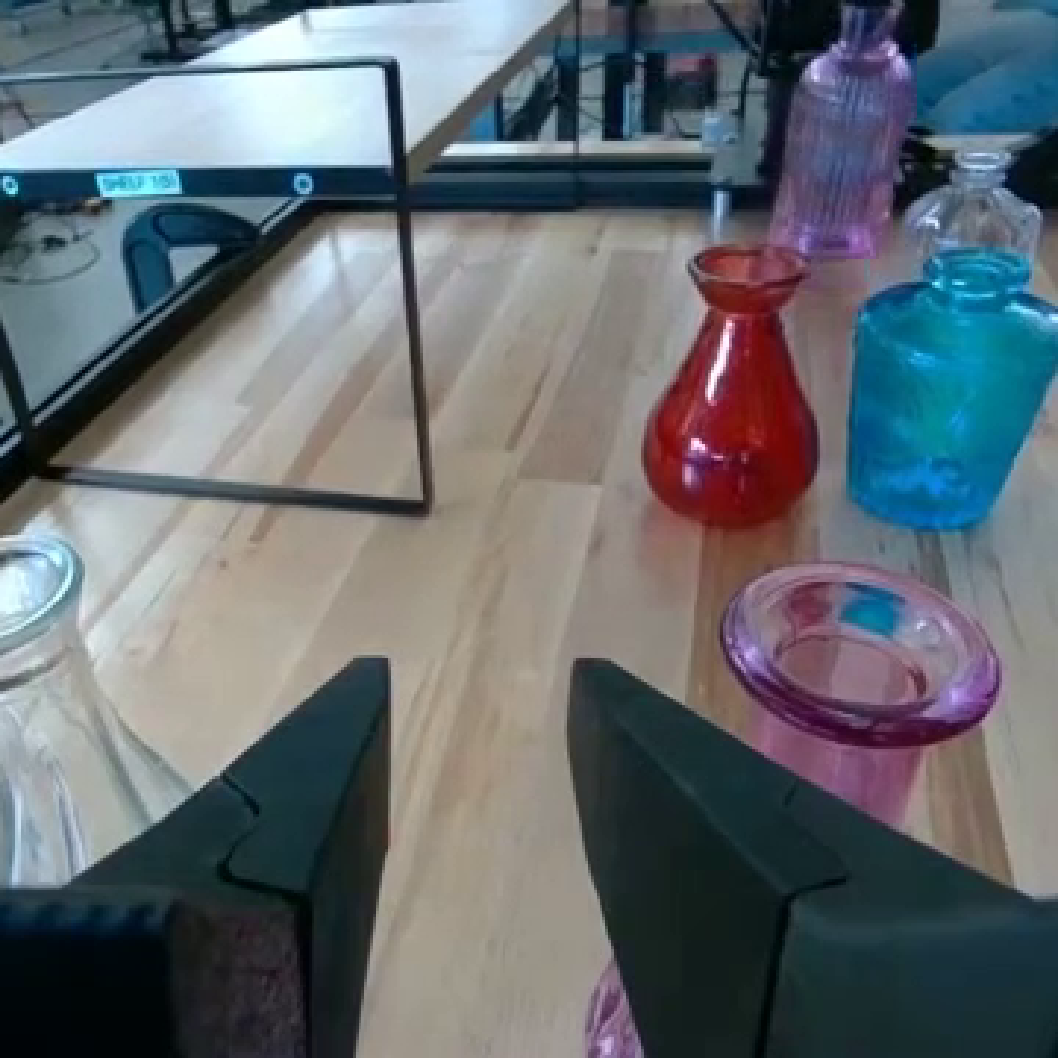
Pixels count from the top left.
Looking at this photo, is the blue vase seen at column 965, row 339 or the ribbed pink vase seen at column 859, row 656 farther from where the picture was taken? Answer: The blue vase
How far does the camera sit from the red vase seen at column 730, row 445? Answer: 14.4 inches
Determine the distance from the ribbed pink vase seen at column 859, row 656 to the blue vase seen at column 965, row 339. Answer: 10.1 inches
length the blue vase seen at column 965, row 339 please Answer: 4.2 inches
